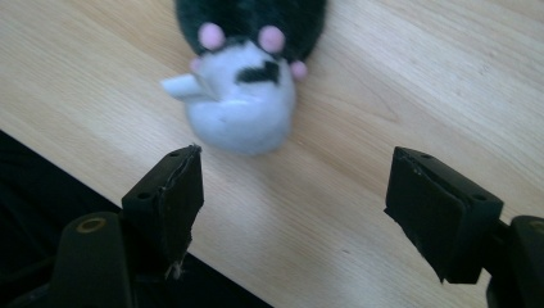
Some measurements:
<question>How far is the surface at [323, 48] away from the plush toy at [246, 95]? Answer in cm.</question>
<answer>Approximately 7.0 cm.</answer>
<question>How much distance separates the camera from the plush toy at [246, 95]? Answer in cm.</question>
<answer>Maybe 11.5 cm.</answer>
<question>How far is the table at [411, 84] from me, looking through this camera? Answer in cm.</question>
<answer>15.6 cm.</answer>
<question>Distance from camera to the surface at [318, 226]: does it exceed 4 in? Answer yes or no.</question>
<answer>yes</answer>
